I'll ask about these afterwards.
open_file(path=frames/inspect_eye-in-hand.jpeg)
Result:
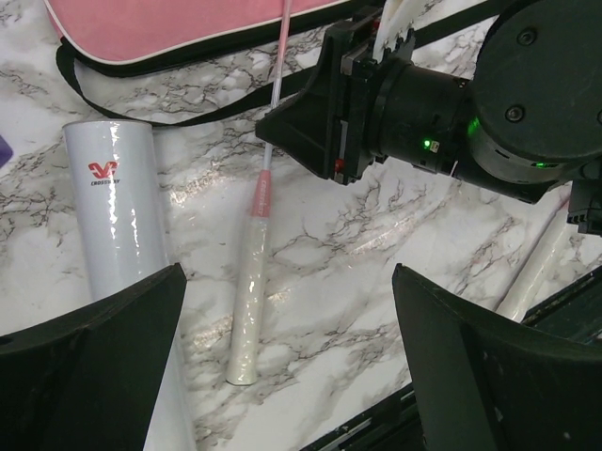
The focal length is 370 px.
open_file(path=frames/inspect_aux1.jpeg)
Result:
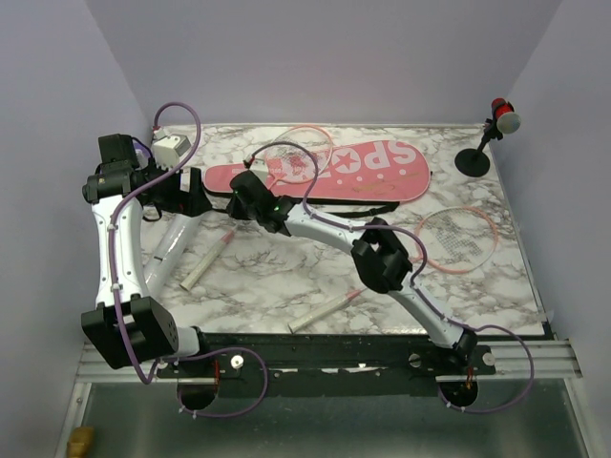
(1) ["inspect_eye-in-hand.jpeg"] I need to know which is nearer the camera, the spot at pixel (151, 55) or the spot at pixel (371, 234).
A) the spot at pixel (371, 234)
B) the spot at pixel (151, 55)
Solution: B) the spot at pixel (151, 55)
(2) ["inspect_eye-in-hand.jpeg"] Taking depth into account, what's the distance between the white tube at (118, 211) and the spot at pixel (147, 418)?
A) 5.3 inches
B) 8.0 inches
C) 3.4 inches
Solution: B) 8.0 inches
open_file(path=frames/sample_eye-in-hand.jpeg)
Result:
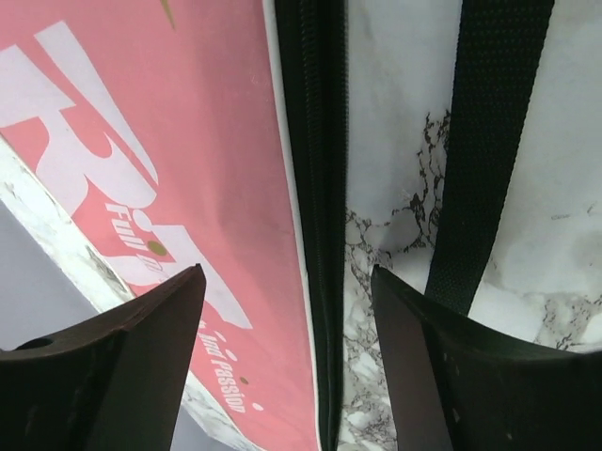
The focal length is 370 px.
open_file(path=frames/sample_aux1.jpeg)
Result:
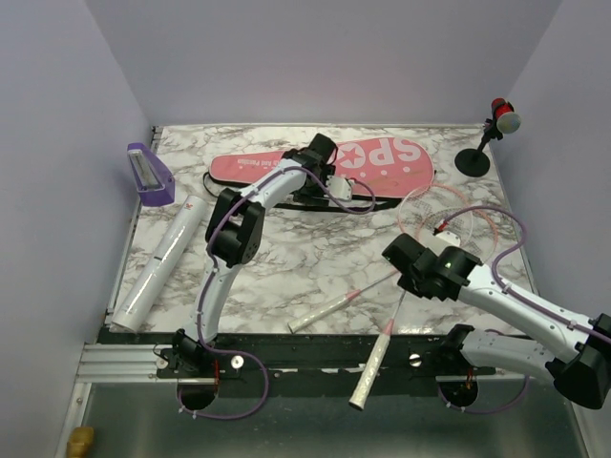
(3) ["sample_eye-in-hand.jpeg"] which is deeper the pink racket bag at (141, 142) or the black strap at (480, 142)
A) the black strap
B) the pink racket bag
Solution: B) the pink racket bag
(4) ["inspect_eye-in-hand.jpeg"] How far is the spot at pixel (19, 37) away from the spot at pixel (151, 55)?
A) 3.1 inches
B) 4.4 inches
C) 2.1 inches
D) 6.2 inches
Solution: B) 4.4 inches
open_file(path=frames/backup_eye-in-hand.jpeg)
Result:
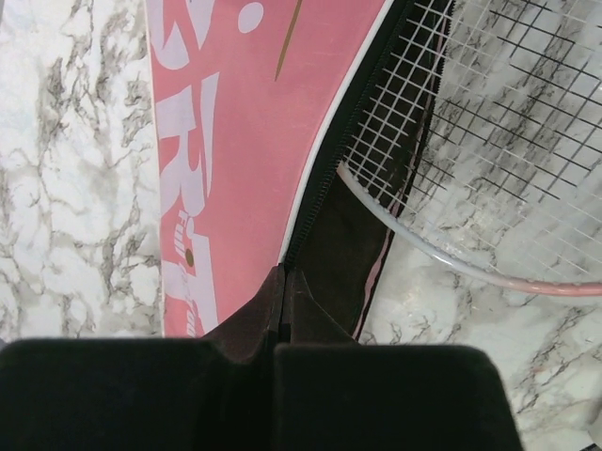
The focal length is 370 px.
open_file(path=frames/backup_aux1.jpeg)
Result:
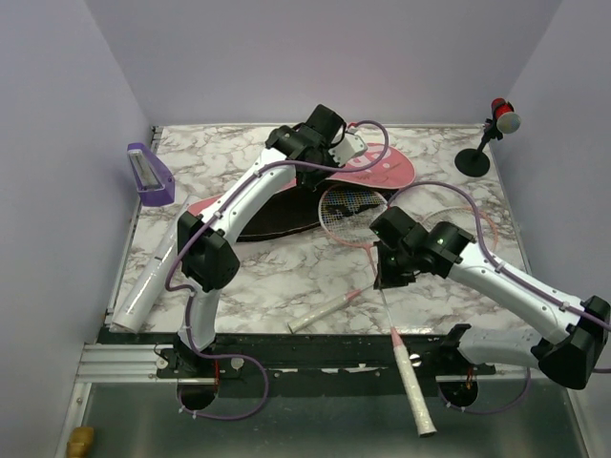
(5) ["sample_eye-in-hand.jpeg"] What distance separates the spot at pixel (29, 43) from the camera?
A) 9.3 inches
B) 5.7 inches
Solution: B) 5.7 inches
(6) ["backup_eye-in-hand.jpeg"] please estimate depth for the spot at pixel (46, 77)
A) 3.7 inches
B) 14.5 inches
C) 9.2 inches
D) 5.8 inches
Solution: B) 14.5 inches
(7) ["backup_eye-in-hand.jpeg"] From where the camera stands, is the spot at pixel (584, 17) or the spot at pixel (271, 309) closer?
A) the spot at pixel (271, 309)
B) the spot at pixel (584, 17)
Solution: A) the spot at pixel (271, 309)
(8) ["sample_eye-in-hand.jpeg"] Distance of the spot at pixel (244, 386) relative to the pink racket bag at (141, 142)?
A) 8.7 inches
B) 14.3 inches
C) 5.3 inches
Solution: A) 8.7 inches
